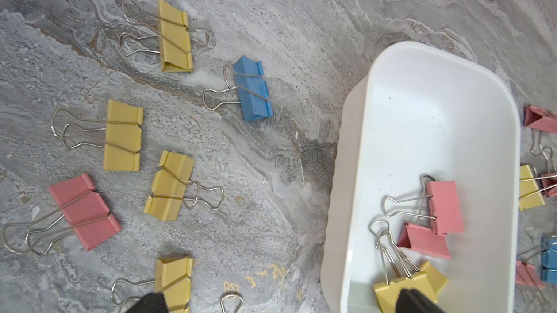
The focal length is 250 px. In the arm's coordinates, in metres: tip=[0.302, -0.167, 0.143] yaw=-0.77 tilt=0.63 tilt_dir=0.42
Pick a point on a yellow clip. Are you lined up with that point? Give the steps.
Yellow clip: at (388, 292)
Spot straight below the gripper: (243, 236)
Error right in the picture: about 0.135 m
Error up in the picture: about -0.052 m
Picture right, in the arm's axes = (cos(yaw), sin(yaw)) = (cos(-0.77), sin(-0.77)) = (0.718, -0.696)
Picture up, in the arm's axes = (-sin(yaw), cos(yaw)) = (0.696, 0.718)
Move = error right * picture right + error up * picture up = 0.135 * (0.718, -0.696) + (-0.052) * (0.696, 0.718) = (0.061, -0.131) m
Target = tip + move = (0.302, -0.167) + (0.061, -0.131) = (0.363, -0.298) m
Distance to move = sqrt(0.061^2 + (-0.131)^2) = 0.145 m
Lined up (within 0.02 m)? 0.145 >= 0.02, so no
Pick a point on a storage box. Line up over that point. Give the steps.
Storage box: at (426, 114)
Spot straight below the gripper: (243, 236)
Error right in the picture: about 0.203 m
Error up in the picture: about 0.118 m
Picture right, in the arm's axes = (cos(yaw), sin(yaw)) = (cos(-0.77), sin(-0.77)) = (0.718, -0.696)
Picture up, in the arm's axes = (-sin(yaw), cos(yaw)) = (0.696, 0.718)
Move = error right * picture right + error up * picture up = 0.203 * (0.718, -0.696) + 0.118 * (0.696, 0.718) = (0.228, -0.057) m
Target = tip + move = (0.302, -0.167) + (0.228, -0.057) = (0.530, -0.224) m
Distance to move = sqrt(0.228^2 + (-0.057)^2) = 0.235 m
Lined up already (within 0.02 m)? 0.235 >= 0.02, so no
